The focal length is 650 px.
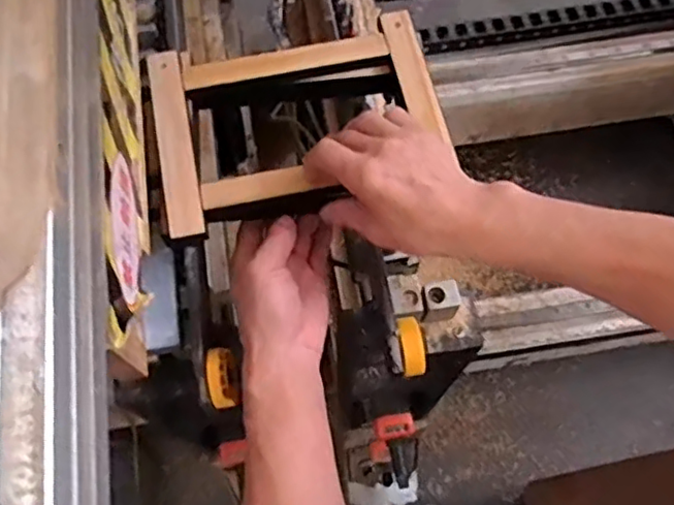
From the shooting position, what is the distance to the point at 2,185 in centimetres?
28.2

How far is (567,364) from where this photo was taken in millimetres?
1570

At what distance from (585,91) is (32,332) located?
161.2 cm

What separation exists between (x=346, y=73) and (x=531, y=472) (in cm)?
120.3

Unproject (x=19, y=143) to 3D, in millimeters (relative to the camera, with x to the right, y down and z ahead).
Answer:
(-145, -50, 294)

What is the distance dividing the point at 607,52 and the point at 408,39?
116.1cm

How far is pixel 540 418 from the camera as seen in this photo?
1.539 metres

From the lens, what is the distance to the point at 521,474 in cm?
148.2

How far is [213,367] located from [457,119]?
1.263 meters

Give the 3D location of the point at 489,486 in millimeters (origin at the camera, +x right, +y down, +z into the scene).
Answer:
(347, 533, 1460)

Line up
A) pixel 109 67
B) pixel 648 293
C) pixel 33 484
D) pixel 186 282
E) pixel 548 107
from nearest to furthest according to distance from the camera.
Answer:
pixel 33 484
pixel 648 293
pixel 109 67
pixel 186 282
pixel 548 107

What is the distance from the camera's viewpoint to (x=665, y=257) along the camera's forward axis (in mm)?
394

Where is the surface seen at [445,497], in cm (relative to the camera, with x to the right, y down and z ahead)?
(24.3, 54.9, 144.0)

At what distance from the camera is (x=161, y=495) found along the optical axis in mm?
1486

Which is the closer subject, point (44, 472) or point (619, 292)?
point (44, 472)

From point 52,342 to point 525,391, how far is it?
1442mm

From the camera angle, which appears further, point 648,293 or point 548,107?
point 548,107

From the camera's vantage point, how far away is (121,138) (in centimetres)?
43.8

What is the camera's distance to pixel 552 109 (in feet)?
5.428

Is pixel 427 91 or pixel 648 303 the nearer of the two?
pixel 648 303

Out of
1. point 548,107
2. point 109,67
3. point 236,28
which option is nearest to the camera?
point 109,67

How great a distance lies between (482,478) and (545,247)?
1.181m

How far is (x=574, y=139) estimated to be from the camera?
174.9cm
